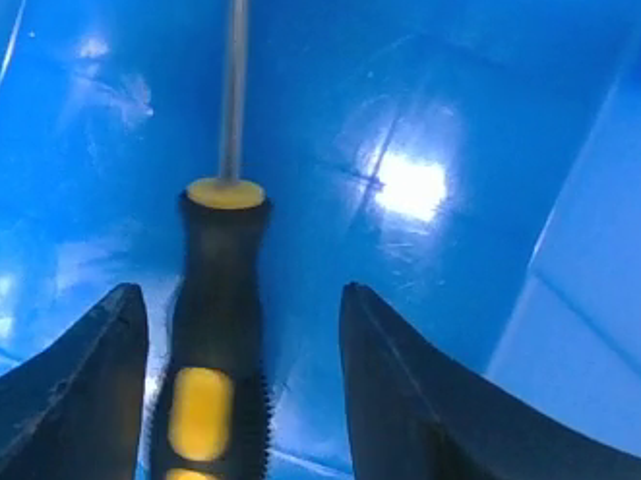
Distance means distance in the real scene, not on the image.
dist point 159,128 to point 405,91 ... 2 inches
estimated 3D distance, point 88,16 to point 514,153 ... 4 inches
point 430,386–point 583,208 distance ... 4 inches
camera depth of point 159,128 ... 7 inches
